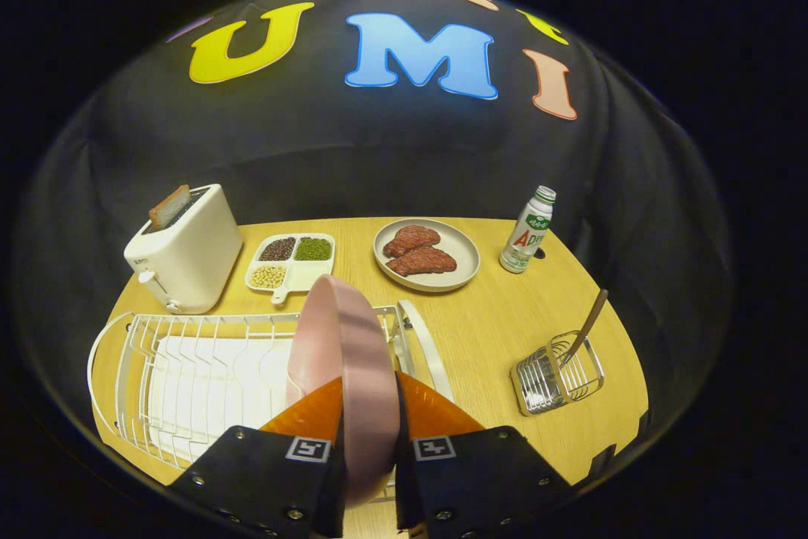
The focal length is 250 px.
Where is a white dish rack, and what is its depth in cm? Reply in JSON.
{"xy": [200, 369], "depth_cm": 26.0}
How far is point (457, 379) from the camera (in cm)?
27.3
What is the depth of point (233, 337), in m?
0.312
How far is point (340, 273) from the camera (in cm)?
43.8
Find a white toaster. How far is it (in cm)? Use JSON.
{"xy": [180, 257], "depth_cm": 26.3}
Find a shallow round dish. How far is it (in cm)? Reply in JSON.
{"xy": [456, 244], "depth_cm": 49.0}
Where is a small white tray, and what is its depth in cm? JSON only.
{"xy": [304, 270], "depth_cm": 41.8}
